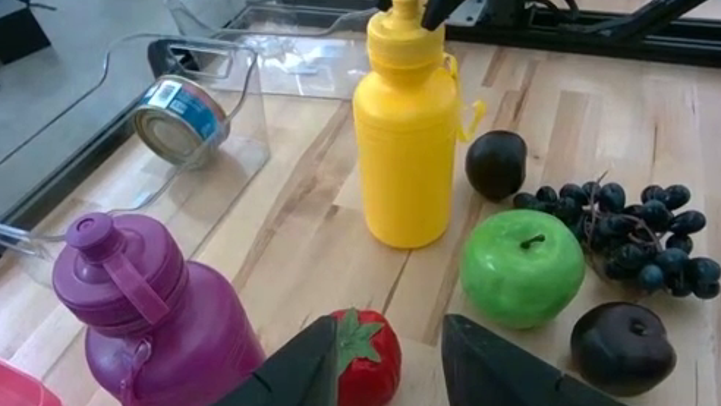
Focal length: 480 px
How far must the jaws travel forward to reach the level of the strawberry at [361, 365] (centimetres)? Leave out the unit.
13.8

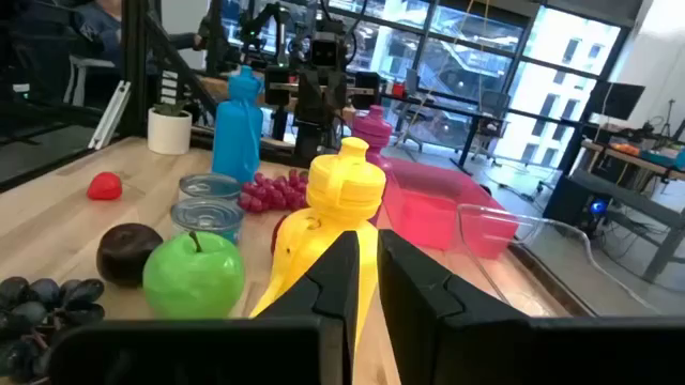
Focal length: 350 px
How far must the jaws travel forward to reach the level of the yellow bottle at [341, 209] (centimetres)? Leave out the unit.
8.5

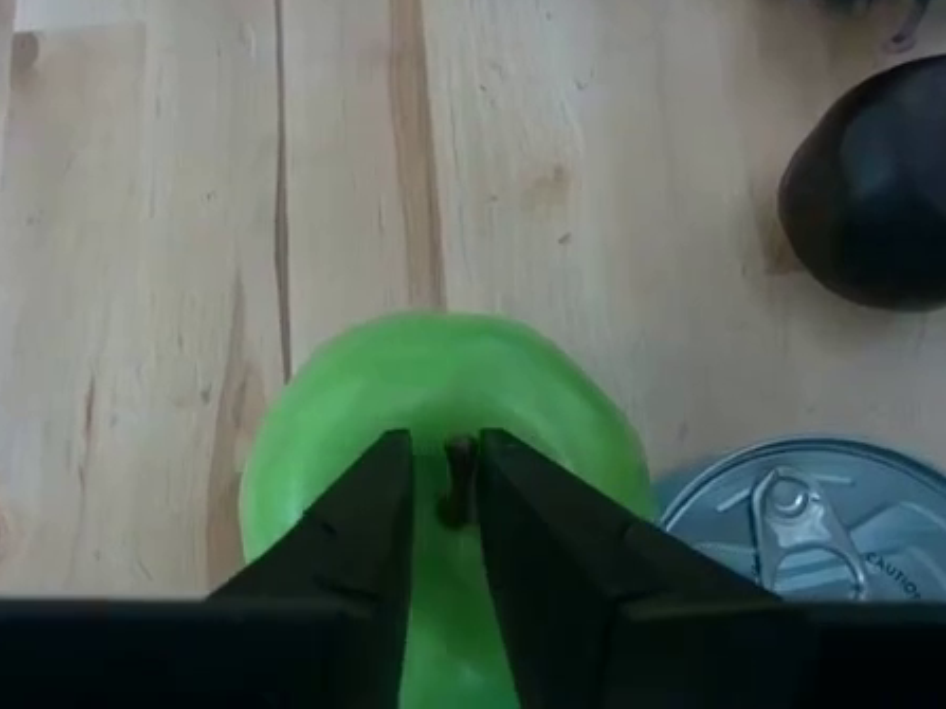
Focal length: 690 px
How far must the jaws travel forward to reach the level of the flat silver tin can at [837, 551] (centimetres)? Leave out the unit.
2.0

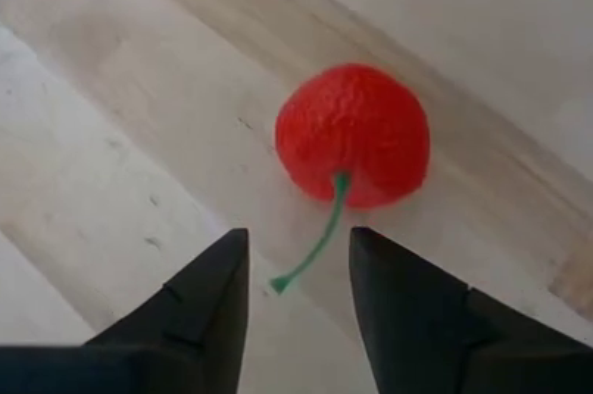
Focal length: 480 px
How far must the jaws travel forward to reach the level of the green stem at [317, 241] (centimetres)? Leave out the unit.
2.3

